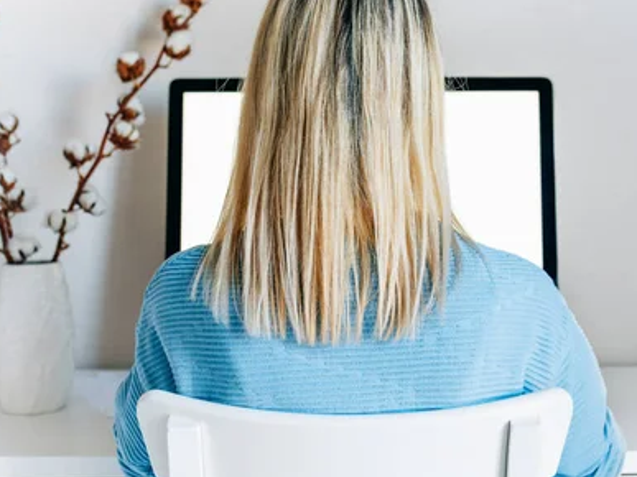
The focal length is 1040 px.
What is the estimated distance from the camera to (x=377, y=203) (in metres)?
0.85

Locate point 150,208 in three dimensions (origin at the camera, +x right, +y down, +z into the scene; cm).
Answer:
(-25, -5, 157)

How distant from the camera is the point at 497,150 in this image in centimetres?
139

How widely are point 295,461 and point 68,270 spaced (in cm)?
89

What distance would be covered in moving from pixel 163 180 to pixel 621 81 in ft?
2.30

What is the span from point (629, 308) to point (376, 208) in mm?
856

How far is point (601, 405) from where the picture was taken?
95cm

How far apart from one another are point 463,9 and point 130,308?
0.67 meters

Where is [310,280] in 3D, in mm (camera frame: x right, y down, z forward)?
(-7, 34, 839)

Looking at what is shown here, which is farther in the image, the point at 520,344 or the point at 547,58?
the point at 547,58

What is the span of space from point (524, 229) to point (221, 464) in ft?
2.35

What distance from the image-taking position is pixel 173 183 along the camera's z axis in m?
1.40

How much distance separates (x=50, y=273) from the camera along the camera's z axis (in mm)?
1374

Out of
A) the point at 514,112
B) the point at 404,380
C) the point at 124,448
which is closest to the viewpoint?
the point at 404,380

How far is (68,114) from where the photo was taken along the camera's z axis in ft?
5.14

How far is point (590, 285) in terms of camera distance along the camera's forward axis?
62.3 inches

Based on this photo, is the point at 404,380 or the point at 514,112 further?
the point at 514,112

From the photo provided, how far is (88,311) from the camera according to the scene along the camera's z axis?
1.59 meters

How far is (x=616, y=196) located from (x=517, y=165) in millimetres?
251

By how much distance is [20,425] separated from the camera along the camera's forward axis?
1279 mm

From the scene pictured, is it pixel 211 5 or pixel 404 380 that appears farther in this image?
pixel 211 5

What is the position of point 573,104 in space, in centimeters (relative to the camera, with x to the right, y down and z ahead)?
(38, -20, 155)

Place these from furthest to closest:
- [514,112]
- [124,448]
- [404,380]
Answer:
[514,112] > [124,448] > [404,380]
